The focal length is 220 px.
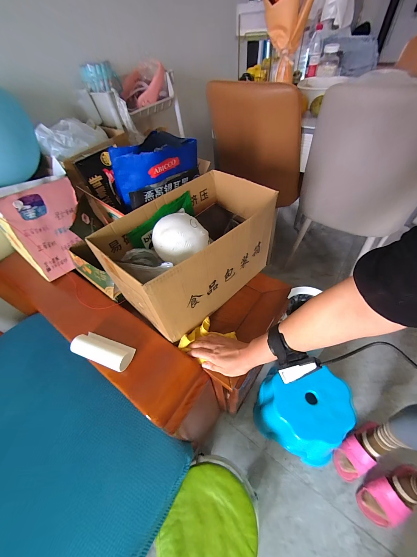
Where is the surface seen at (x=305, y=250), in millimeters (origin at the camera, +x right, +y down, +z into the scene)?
(636, -185, 1423)

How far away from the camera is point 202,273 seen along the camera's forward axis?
408 millimetres

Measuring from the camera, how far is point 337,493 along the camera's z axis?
0.735 m

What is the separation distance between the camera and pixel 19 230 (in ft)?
1.676

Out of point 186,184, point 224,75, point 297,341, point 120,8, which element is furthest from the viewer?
point 224,75

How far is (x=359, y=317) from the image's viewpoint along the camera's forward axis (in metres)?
0.293

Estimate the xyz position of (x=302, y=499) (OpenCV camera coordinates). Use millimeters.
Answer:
(316, 743, 730)

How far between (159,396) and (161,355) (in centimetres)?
8.1

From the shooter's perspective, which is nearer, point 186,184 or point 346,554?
point 186,184

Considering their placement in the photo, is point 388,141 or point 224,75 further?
point 224,75

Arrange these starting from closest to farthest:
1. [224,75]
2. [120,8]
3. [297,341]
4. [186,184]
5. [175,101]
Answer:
[297,341]
[186,184]
[175,101]
[120,8]
[224,75]

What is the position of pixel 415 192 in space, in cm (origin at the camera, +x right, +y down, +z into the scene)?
(70.4, -29.3, 73.6)

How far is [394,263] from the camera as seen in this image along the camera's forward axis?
0.229 m

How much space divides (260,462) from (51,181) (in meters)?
1.106

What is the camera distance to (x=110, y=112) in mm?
684

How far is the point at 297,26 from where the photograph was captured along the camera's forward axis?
886 millimetres

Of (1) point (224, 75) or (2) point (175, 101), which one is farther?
(1) point (224, 75)

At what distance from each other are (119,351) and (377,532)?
3.198ft

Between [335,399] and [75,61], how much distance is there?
222.4cm

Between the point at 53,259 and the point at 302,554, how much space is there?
1145 mm

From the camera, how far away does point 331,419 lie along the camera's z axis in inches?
26.14

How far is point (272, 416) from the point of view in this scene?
0.752 m

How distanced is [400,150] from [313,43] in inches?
40.01
